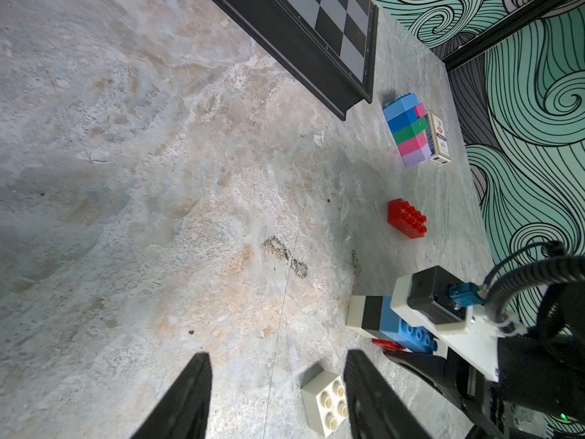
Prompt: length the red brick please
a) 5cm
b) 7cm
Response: b

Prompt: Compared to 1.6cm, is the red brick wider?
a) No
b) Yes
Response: b

